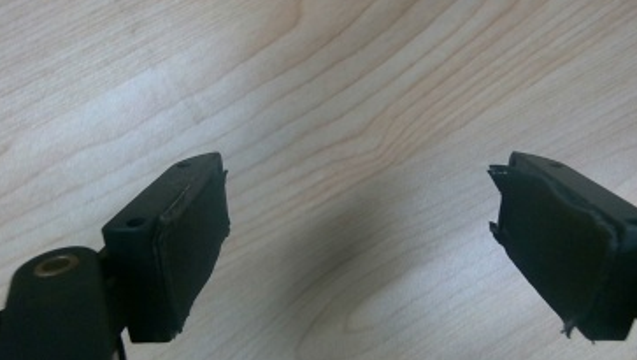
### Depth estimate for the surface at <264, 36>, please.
Around 16.2 cm.

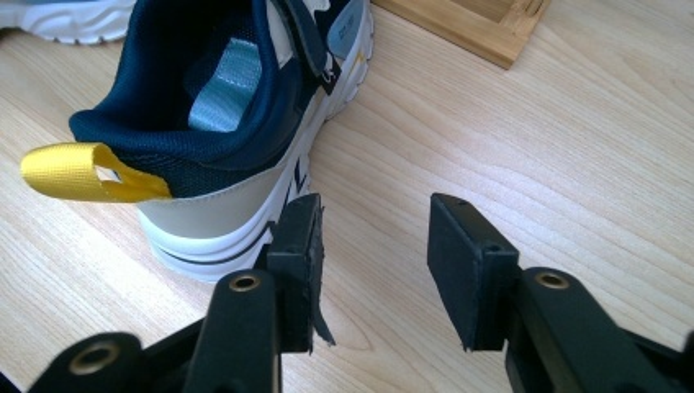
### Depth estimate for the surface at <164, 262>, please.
Around 18.1 cm.

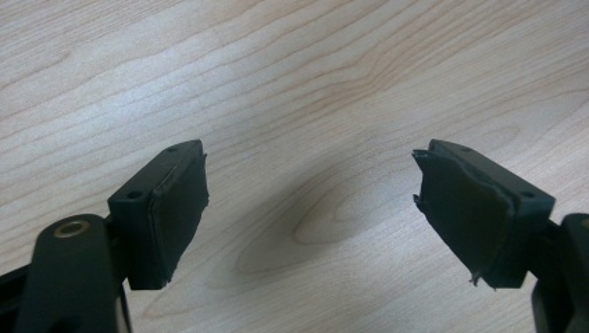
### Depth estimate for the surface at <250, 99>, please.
Around 14.8 cm.

